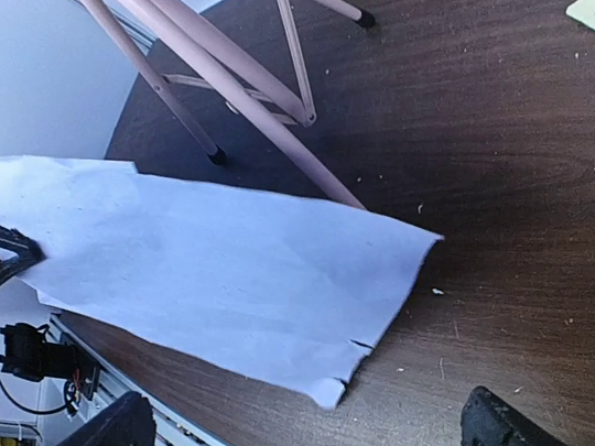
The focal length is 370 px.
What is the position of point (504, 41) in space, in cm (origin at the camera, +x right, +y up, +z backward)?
(18.9, 16.5, -27.8)

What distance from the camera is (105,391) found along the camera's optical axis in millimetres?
485

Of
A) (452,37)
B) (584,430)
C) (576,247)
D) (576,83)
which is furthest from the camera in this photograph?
(452,37)

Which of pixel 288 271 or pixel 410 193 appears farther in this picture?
pixel 410 193

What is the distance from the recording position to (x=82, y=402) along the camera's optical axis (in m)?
0.519

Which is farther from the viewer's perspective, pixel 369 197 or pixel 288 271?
pixel 369 197

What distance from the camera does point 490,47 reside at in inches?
11.22

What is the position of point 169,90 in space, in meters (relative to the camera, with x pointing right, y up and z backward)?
(-0.123, 0.126, -0.329)

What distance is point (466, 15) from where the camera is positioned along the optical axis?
1.016 ft

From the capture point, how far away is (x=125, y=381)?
1.509ft

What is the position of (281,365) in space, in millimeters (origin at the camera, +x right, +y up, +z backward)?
(-12, -103, -257)

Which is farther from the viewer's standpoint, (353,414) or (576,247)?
(353,414)

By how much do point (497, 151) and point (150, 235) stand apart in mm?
252

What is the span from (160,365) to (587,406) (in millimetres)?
442

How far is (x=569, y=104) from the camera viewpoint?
0.754 ft

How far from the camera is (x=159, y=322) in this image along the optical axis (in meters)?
0.234

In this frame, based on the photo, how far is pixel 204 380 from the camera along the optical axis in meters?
0.371

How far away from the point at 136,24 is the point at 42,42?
0.253m

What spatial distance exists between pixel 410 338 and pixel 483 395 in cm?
18.7

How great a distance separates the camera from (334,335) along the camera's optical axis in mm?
232

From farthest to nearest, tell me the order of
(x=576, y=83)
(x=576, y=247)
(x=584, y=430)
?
1. (x=576, y=83)
2. (x=576, y=247)
3. (x=584, y=430)

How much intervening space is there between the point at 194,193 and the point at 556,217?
235 millimetres

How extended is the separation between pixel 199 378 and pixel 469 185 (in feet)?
1.080
